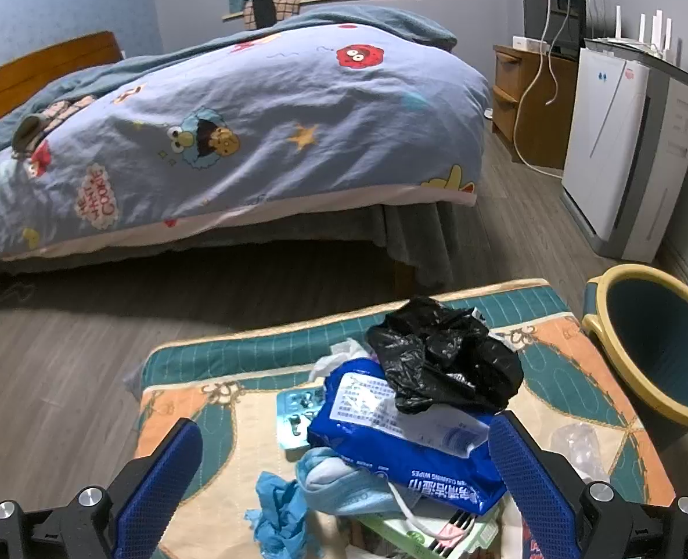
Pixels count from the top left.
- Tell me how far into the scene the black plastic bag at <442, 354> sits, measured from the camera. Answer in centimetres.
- about 23 centimetres
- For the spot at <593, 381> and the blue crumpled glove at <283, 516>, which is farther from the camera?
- the spot at <593, 381>
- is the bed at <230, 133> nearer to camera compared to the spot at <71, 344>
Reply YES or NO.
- YES
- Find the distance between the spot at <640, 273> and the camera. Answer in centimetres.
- about 39 centimetres
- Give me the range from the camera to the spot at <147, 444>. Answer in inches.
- about 12 inches
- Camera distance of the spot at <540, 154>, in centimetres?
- about 128 centimetres
